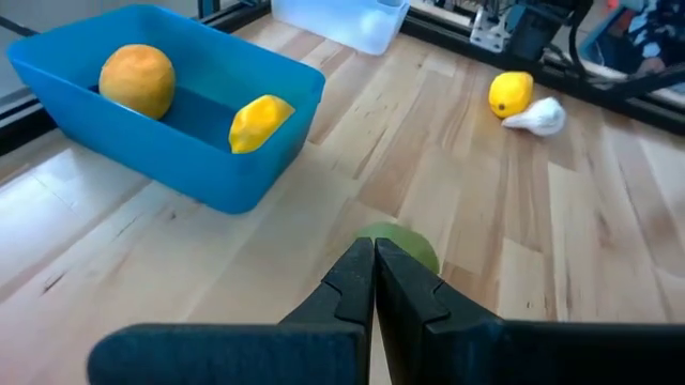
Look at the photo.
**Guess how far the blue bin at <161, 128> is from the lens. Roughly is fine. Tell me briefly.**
Seen from the camera, the blue bin at <161, 128> lies at a depth of 20 cm.

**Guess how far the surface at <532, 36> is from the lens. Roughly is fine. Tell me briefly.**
Seen from the camera, the surface at <532, 36> lies at a depth of 49 cm.

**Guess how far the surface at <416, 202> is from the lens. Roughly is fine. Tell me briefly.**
Seen from the camera, the surface at <416, 202> lies at a depth of 30 cm.

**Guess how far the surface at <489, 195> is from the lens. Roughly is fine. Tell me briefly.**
Seen from the camera, the surface at <489, 195> lies at a depth of 32 cm.

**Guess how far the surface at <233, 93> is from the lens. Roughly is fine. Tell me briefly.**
Seen from the camera, the surface at <233, 93> lies at a depth of 32 cm.

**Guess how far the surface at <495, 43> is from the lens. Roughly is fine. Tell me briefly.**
Seen from the camera, the surface at <495, 43> lies at a depth of 53 cm.

